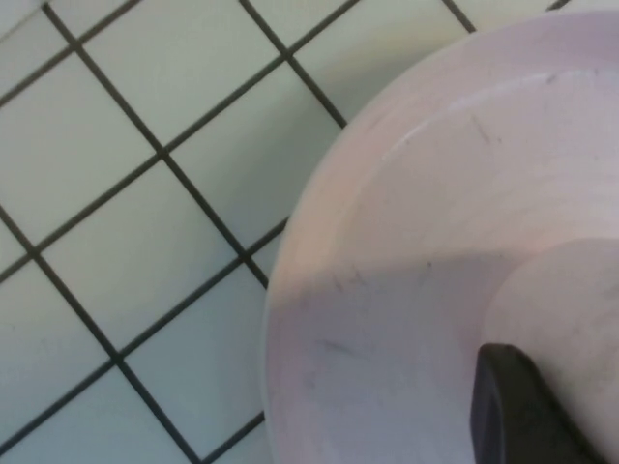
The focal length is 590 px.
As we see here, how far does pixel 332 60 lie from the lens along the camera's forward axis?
218mm

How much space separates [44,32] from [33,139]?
39 mm

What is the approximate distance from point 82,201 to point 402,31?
0.132 metres

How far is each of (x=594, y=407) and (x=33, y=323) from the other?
0.180m

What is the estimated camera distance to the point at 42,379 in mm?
204

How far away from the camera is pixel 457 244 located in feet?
0.638

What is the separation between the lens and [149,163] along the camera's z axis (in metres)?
0.212

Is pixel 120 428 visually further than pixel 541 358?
Yes

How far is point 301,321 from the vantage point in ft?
0.633

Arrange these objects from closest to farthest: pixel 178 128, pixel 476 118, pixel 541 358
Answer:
1. pixel 541 358
2. pixel 476 118
3. pixel 178 128

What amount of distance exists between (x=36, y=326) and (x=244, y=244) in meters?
0.077

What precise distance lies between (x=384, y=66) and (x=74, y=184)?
0.120 m

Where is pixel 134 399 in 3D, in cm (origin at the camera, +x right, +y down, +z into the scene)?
(-6.1, 5.6, 20.4)

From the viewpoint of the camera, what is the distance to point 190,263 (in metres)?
0.209

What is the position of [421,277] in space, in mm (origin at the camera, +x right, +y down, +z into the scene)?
(36, 13, 195)

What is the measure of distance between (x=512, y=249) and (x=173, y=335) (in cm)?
11.9

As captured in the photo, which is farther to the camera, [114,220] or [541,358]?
[114,220]

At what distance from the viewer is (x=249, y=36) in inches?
8.57

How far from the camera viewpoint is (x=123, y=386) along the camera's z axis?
0.204m

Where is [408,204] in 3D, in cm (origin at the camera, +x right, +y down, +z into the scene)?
(3.2, -1.1, 19.6)

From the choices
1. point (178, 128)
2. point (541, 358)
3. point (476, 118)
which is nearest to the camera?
point (541, 358)

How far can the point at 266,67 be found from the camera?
0.217 metres
